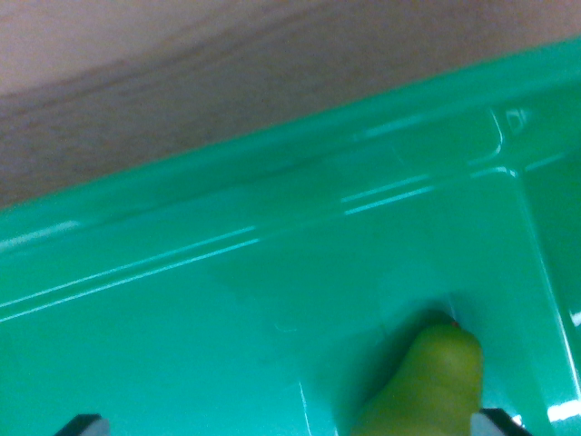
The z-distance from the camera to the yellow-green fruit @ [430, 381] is 0.239 m.
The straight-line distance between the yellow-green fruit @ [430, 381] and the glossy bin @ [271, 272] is 0.089 m.
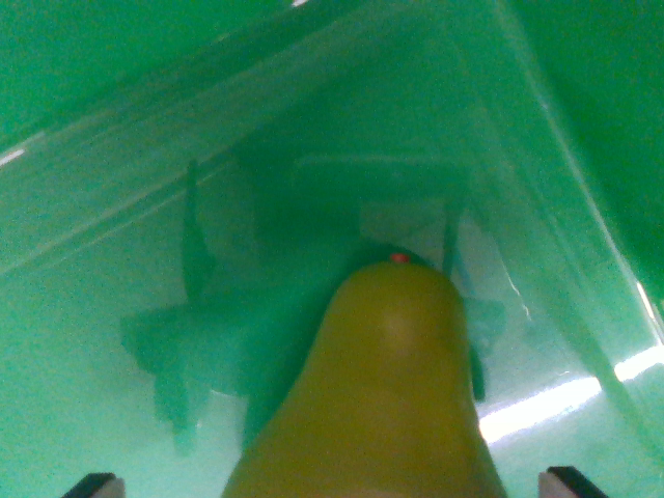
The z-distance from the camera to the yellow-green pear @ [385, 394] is 0.125 m.
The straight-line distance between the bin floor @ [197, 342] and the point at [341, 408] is 0.054 m.
